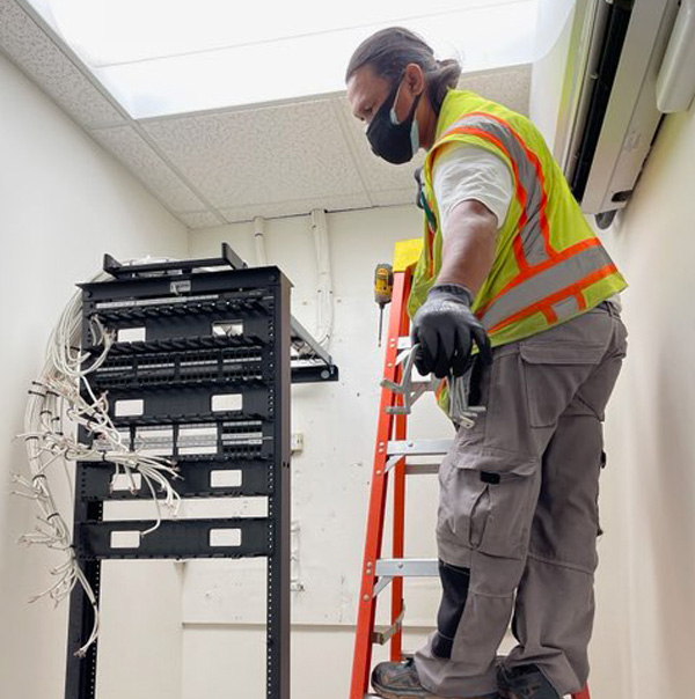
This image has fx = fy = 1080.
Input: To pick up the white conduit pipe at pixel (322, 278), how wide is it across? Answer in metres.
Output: 0.05
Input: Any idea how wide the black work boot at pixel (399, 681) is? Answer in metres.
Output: 0.10
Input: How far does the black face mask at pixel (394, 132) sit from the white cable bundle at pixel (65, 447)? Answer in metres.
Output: 1.18
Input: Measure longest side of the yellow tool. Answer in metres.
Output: 0.28
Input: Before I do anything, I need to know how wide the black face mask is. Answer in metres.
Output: 0.12
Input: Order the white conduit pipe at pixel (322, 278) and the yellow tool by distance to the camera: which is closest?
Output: yellow tool
